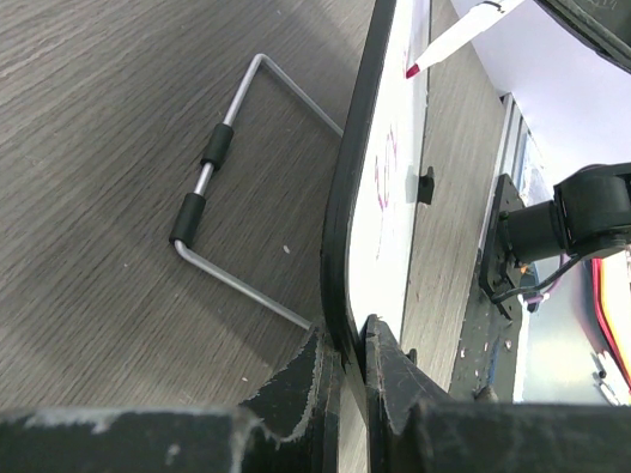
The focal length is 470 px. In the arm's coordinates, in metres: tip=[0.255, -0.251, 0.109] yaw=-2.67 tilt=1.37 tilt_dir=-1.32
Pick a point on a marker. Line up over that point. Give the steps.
Marker: at (486, 13)
Going straight down, the gripper lands at: (189, 368)
Offset right in the picture ≈ 0.025 m
Offset up in the picture ≈ 0.124 m
Picture right, in the arm's axes = (cos(yaw), sin(yaw)) = (cos(-2.67), sin(-2.67)) = (-0.891, -0.454)
Picture up, in the arm's axes = (-sin(yaw), cos(yaw)) = (0.454, -0.891)
Move = offset right · picture right + offset up · picture up = 0.025 · (-0.891, -0.454) + 0.124 · (0.454, -0.891) = (0.034, -0.122) m
Target = tip + move = (0.255, -0.251) + (0.034, -0.122) = (0.289, -0.373) m
Length of the move = √(0.034² + (-0.122)²) = 0.127 m
Lined up before moving (within 0.02 m)? 0.127 ≥ 0.02, so no
